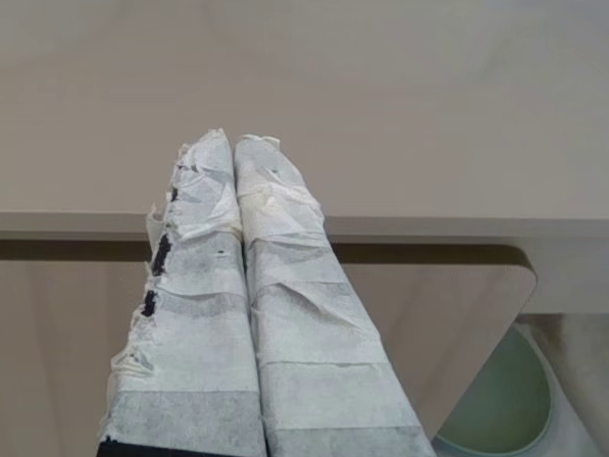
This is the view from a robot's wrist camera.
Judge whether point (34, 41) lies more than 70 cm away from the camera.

Nope.

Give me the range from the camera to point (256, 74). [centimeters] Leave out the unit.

45

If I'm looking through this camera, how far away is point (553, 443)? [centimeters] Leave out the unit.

81

